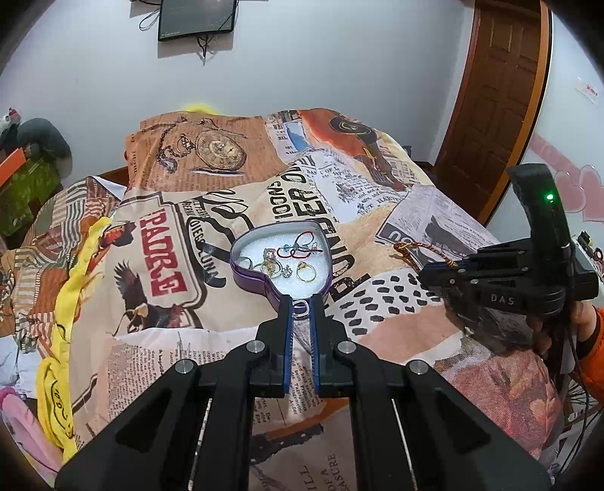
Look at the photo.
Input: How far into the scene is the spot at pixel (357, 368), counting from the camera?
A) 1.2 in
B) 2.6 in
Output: B
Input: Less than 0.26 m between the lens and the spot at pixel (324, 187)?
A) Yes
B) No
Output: B
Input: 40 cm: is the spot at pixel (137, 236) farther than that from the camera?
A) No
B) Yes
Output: A
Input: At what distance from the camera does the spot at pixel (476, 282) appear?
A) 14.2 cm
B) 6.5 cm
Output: A
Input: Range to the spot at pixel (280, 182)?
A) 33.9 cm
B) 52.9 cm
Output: A
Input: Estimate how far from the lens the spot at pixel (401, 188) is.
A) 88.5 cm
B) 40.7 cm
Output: B
